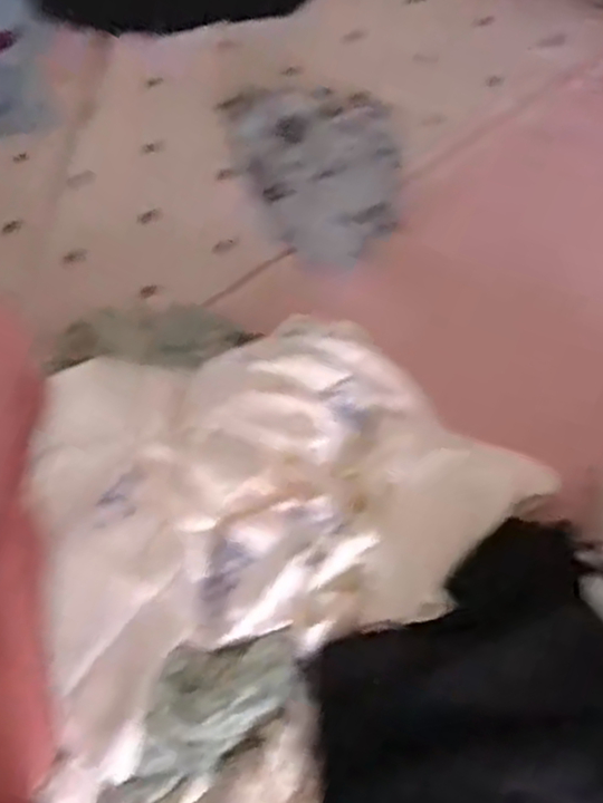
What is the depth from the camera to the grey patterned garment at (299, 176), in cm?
93.4
